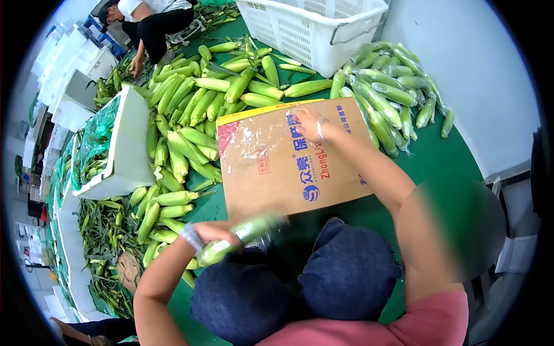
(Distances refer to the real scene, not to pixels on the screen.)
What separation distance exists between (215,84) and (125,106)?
1.450ft

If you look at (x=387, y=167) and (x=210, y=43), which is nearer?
(x=387, y=167)

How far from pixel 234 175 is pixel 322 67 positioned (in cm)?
60.7

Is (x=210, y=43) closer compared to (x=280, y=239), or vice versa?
(x=280, y=239)

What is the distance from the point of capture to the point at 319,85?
26.70 inches

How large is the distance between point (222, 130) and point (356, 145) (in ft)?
1.221

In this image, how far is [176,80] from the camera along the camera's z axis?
66.4 centimetres

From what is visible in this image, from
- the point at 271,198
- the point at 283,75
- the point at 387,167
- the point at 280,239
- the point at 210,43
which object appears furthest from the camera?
the point at 210,43

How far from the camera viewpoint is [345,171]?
430 millimetres

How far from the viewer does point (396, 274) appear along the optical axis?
15.3 cm

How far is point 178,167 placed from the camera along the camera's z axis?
2.094ft

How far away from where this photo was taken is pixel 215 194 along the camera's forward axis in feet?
2.244

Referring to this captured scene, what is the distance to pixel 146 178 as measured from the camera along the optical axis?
666 millimetres

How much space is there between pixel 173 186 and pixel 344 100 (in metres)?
0.733

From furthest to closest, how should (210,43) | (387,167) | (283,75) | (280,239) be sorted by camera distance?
1. (210,43)
2. (283,75)
3. (280,239)
4. (387,167)

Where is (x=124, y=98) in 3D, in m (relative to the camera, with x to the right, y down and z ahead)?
(-0.681, -0.337, 0.529)

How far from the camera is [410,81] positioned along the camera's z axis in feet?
1.719

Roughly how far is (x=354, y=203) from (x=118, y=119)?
1011 mm

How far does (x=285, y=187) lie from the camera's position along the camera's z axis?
44.4cm

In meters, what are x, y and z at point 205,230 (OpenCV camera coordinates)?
(-0.145, 0.119, 0.333)

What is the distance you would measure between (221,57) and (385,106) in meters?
0.895

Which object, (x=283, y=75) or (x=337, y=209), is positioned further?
(x=283, y=75)

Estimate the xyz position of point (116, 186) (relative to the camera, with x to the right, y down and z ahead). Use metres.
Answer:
(-0.830, 0.071, 0.653)
